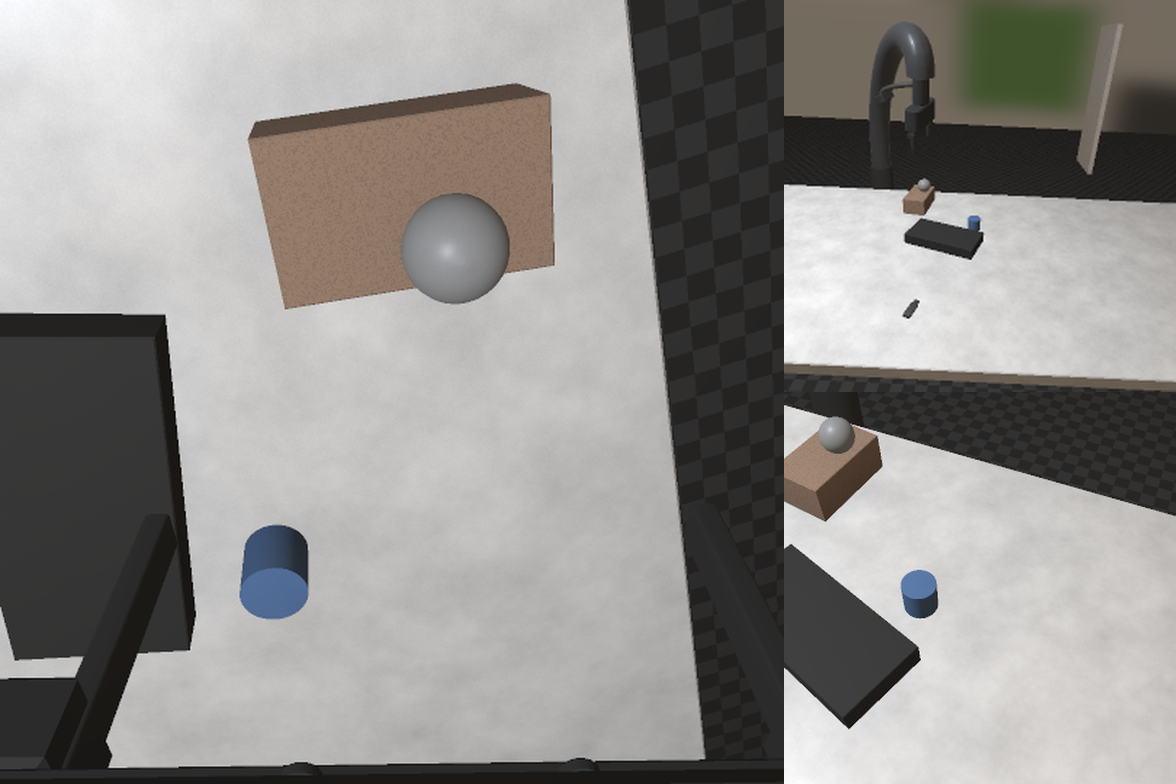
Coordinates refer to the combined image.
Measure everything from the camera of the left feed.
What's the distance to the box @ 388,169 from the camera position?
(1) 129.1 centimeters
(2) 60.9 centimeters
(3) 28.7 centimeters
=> 3
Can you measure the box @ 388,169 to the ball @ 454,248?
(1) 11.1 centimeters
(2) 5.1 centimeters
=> 2
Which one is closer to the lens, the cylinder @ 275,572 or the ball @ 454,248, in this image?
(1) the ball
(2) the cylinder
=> 1
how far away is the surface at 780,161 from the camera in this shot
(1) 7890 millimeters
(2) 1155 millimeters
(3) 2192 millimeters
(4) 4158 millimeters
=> 2
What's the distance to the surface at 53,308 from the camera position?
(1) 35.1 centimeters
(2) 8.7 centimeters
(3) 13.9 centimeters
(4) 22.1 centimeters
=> 1
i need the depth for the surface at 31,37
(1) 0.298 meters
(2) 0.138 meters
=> 1
